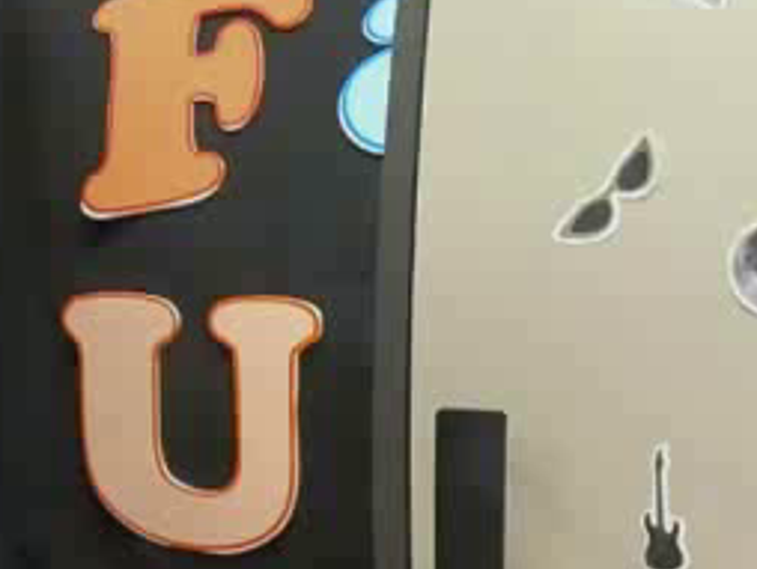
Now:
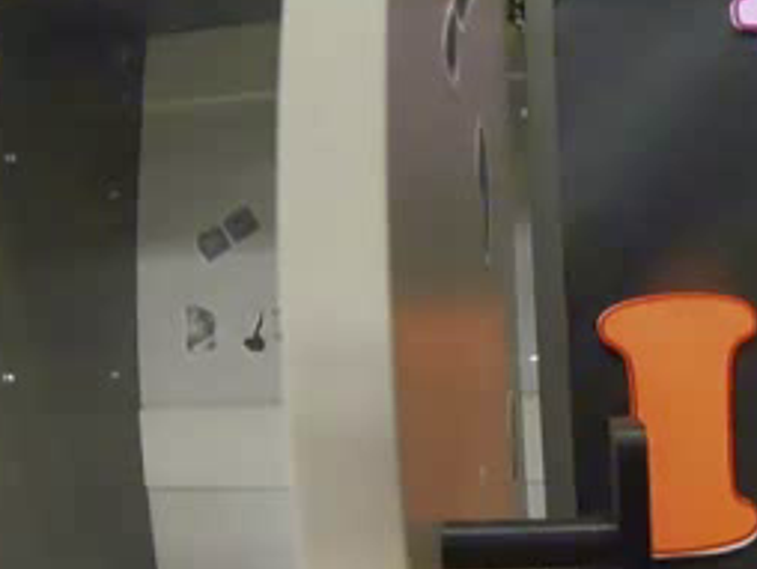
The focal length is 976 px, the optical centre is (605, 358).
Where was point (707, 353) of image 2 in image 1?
out of view
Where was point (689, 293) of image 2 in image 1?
out of view
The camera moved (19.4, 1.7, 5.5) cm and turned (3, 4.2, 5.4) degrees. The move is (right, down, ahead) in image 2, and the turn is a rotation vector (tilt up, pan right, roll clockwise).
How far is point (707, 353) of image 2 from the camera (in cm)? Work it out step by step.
Same point in image 1: out of view, so can't triangulate
Depth by eye: about 88.1 cm
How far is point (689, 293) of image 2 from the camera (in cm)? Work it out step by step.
Same point in image 1: out of view, so can't triangulate
Depth by eye: about 88.5 cm
